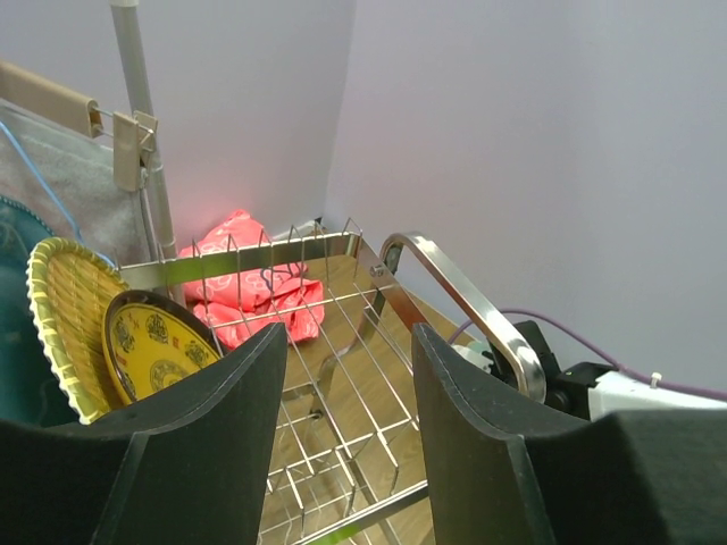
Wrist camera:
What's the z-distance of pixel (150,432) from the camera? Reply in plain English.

The z-distance from the camera to pixel (150,432) is 6.2 cm.

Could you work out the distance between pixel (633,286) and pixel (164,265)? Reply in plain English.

In the real scene, pixel (633,286) and pixel (164,265) are separated by 71.1 cm, point to point.

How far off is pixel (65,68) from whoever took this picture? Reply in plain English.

Pixel (65,68) sits 55.1 cm from the camera.

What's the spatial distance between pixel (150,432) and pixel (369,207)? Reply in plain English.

The distance of pixel (150,432) from pixel (369,207) is about 99.6 cm.

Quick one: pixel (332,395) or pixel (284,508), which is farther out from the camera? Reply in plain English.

Of the two, pixel (284,508) and pixel (332,395), the farther is pixel (332,395).

